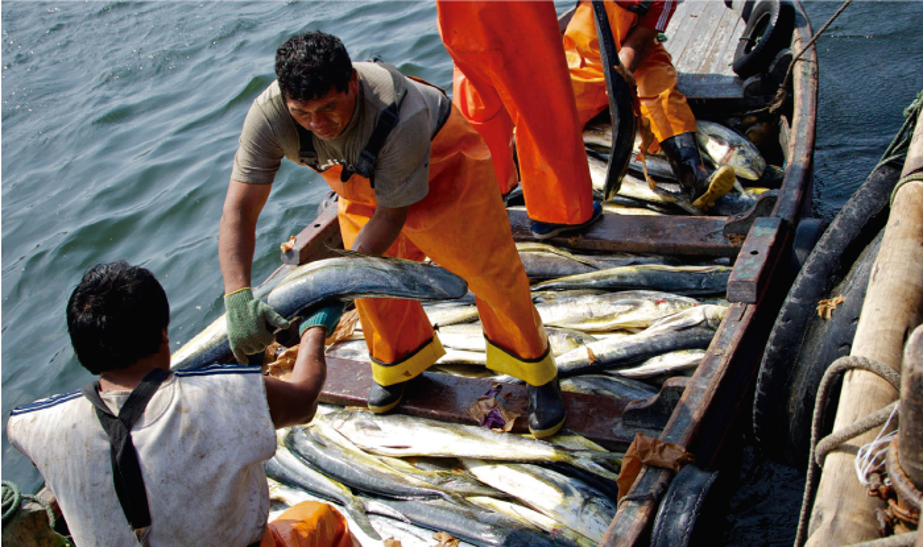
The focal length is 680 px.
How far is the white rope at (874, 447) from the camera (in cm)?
160.6
